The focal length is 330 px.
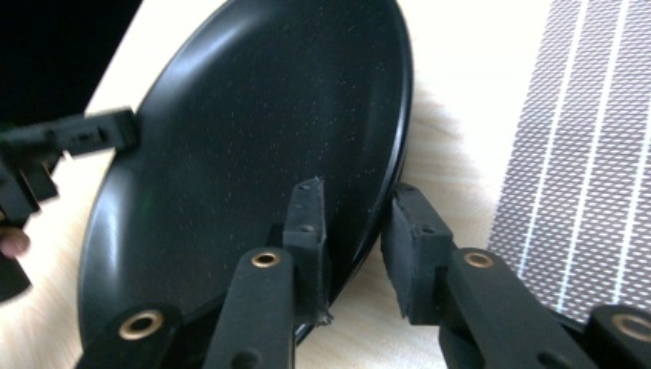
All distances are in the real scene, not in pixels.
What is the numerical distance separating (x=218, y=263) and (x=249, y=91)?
0.101 meters

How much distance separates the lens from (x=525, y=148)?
130mm

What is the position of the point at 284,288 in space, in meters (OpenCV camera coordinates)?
(-0.007, 0.019, 0.060)

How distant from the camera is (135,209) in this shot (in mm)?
215

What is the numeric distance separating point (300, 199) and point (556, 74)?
11.9 centimetres

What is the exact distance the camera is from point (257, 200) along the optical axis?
0.172 meters

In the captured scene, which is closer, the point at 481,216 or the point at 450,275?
the point at 450,275

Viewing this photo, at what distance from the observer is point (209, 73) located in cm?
22.2

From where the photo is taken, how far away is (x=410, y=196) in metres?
0.088

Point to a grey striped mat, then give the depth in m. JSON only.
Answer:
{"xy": [584, 154], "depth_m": 0.119}

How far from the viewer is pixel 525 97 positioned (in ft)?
0.447

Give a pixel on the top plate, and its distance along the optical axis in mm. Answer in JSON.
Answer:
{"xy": [252, 139], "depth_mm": 189}

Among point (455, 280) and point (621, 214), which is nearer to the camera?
point (455, 280)

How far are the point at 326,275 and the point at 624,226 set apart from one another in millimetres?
100

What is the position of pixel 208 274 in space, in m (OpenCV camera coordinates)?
(-0.060, 0.047, 0.172)

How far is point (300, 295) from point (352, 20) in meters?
0.119

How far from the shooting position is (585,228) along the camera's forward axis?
111 mm

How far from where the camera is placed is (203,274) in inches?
6.83
